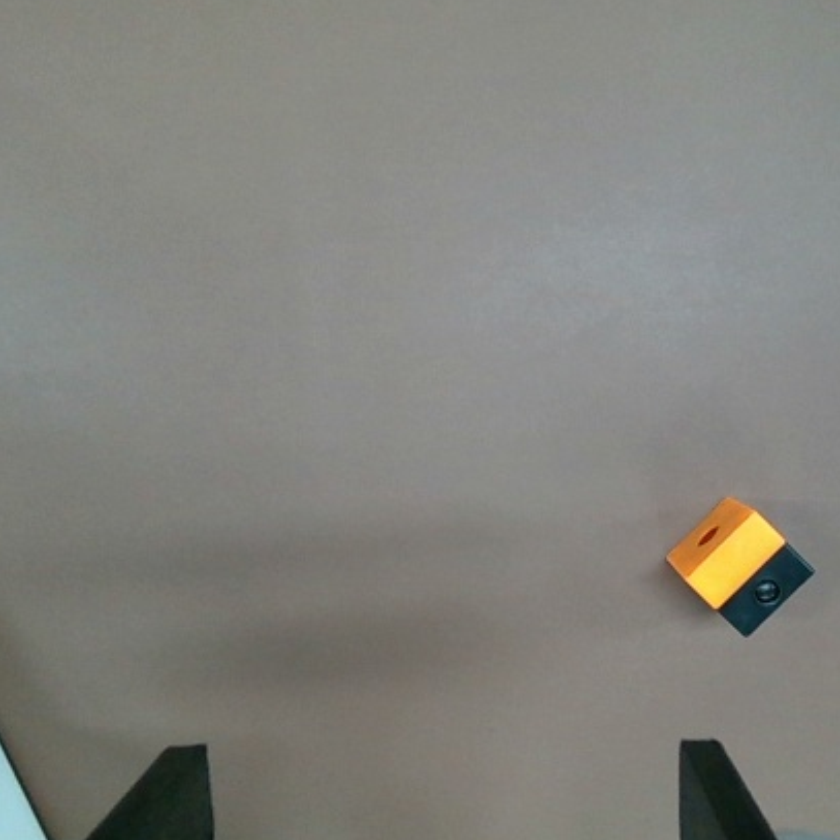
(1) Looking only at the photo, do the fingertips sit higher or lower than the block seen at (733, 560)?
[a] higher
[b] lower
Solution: [b] lower
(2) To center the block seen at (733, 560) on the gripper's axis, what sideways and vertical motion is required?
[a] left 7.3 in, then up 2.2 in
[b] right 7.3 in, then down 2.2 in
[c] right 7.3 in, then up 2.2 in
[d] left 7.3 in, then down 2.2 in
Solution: [b] right 7.3 in, then down 2.2 in
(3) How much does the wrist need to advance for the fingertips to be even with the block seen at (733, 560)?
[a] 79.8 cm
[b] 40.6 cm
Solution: [b] 40.6 cm
